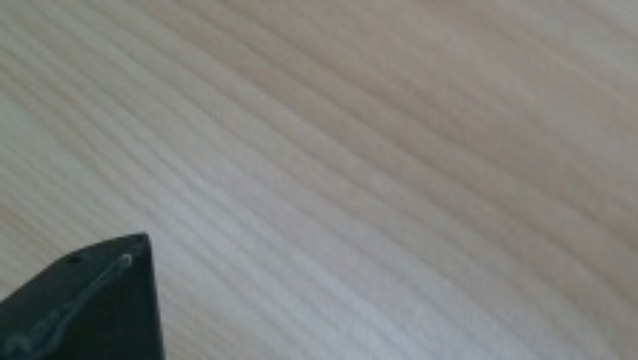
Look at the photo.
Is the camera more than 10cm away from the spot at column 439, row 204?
yes
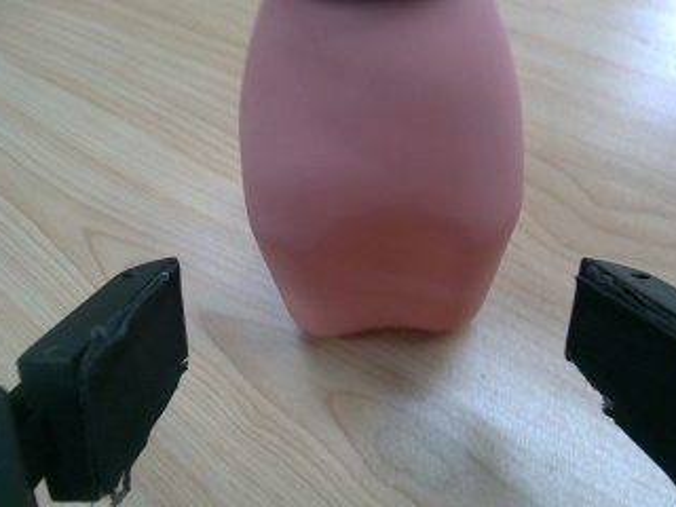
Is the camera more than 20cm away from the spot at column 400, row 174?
no
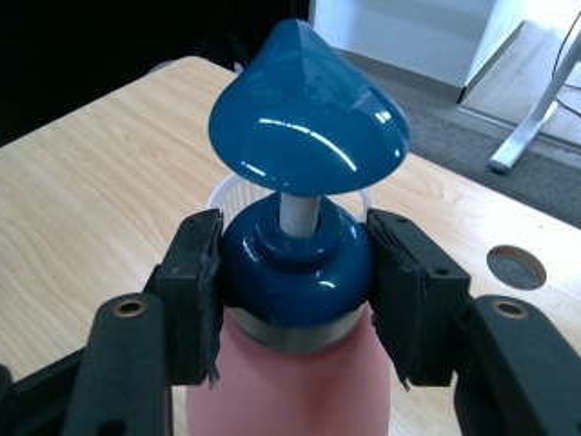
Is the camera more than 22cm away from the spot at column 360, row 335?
no
